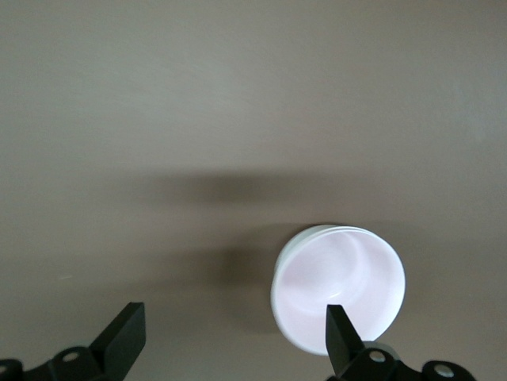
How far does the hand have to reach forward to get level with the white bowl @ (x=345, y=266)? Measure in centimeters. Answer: 15.8 cm or so.
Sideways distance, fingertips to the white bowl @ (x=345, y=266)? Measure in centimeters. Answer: Estimate: 10.5 cm right.
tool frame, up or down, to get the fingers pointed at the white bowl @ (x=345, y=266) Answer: It's down.
